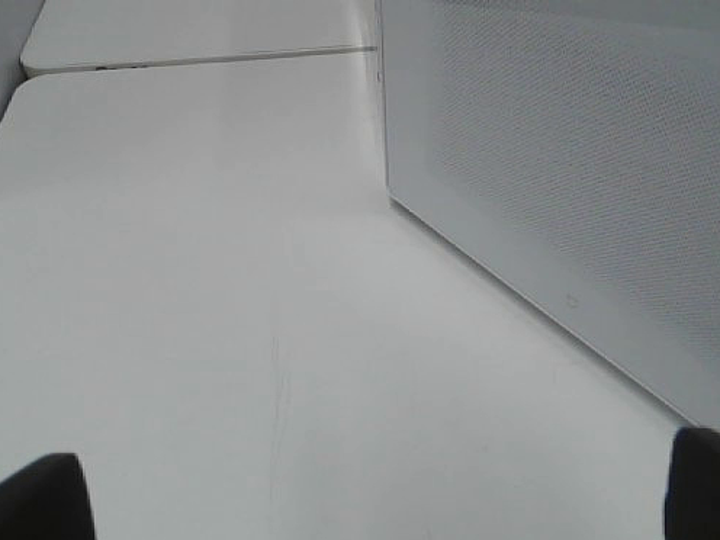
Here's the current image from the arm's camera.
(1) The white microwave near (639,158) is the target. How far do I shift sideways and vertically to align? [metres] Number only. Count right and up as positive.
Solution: (+0.124, +0.021)
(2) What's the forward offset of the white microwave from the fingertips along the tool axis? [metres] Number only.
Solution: 0.241
